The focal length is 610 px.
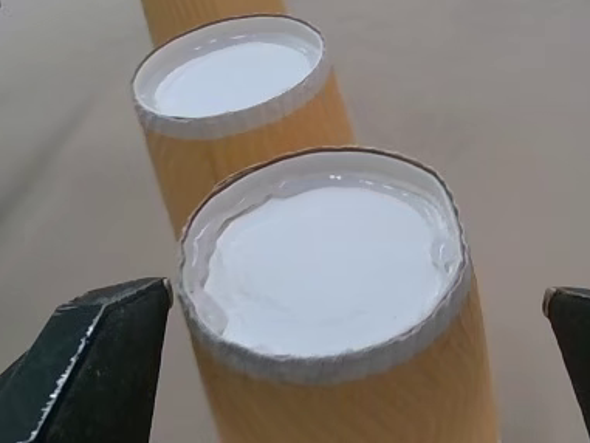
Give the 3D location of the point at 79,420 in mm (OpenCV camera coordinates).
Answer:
(-23, 21, 65)

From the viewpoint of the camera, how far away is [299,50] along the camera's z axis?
0.171m

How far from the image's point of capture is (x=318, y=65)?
0.160 meters

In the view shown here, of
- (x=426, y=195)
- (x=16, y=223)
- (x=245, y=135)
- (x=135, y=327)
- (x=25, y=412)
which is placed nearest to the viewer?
(x=25, y=412)

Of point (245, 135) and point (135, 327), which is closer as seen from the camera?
point (135, 327)

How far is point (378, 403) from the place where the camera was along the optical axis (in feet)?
0.321

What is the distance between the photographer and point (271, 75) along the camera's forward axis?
0.540ft

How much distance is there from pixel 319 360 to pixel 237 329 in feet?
0.049

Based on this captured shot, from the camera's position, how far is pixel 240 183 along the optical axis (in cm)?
12.5

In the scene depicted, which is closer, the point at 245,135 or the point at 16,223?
the point at 245,135

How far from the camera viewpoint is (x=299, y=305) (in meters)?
0.100

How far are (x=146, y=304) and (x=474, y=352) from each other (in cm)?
6.1

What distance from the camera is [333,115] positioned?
0.169 meters

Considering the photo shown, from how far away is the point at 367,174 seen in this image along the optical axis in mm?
124

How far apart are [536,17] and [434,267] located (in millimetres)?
287

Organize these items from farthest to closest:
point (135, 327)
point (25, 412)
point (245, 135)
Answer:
point (245, 135), point (135, 327), point (25, 412)

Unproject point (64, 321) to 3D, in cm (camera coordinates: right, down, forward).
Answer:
(-2.8, 1.2, 7.4)

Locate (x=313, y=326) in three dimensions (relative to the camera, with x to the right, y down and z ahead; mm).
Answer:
(3, 17, 97)

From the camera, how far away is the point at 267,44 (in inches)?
6.96

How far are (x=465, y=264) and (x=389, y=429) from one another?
0.031 meters
